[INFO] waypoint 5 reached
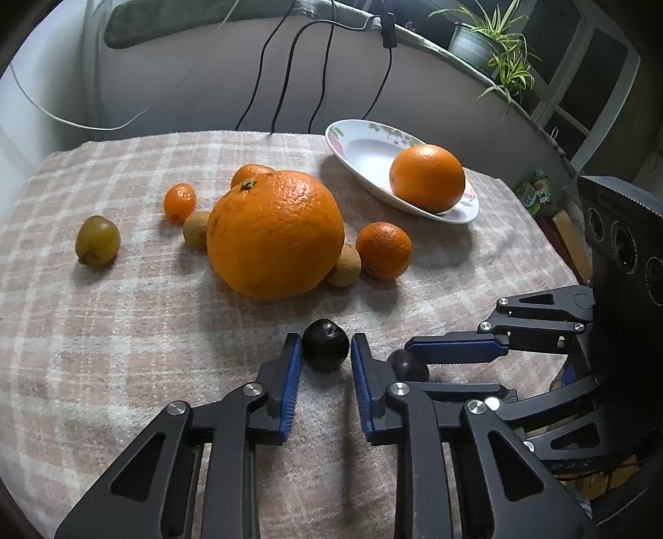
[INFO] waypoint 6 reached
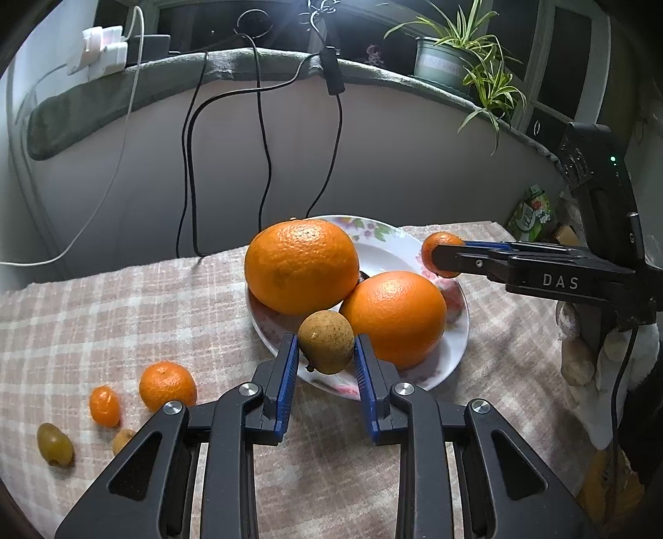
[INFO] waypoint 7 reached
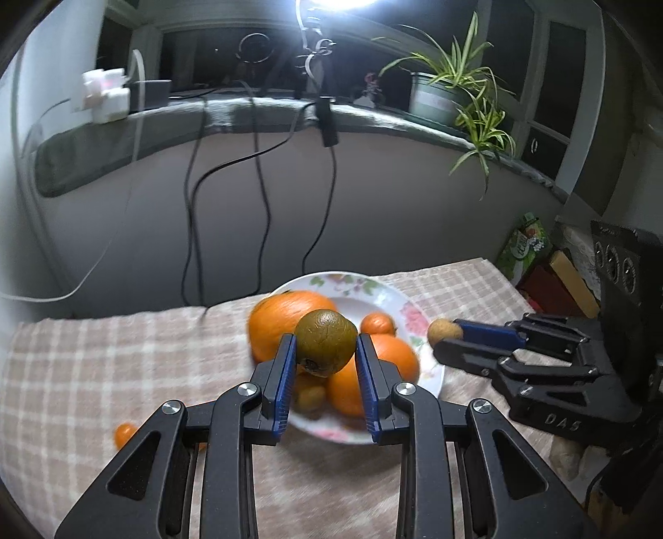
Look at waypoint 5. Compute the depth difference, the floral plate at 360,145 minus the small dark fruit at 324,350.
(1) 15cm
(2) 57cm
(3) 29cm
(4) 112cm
1
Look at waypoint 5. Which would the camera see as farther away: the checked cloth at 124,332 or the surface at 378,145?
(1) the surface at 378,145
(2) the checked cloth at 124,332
1
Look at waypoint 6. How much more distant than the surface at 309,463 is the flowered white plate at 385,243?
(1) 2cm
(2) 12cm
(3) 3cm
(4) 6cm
2
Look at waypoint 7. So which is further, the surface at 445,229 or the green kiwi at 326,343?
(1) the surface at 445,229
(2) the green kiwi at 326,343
1
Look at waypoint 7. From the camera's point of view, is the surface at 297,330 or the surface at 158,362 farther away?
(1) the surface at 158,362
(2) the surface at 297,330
1
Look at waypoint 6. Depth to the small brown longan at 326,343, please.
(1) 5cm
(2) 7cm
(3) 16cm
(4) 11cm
4
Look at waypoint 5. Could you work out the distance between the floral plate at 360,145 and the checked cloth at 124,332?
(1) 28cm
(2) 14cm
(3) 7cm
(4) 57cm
1
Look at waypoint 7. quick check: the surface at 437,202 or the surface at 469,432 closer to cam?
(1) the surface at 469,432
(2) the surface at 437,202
1
